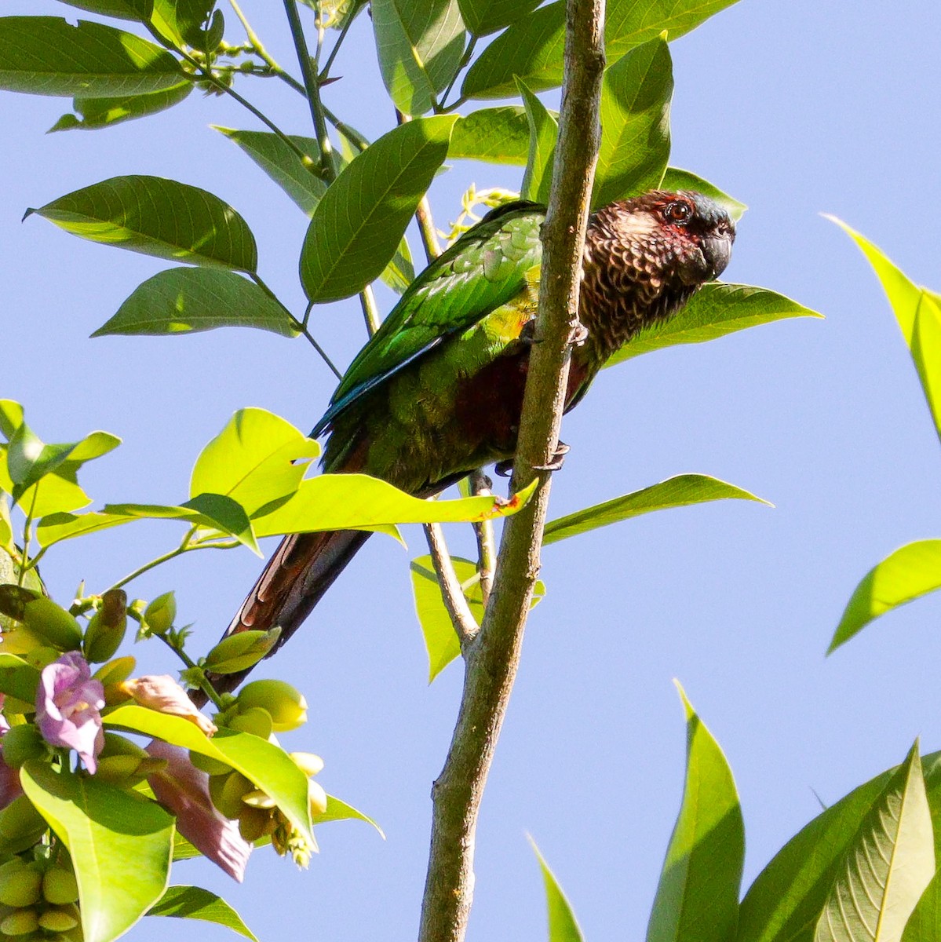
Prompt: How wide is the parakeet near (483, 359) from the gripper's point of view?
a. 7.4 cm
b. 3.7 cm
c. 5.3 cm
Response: c. 5.3 cm

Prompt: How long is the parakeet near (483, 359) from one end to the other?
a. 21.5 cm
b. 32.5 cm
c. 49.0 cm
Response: a. 21.5 cm

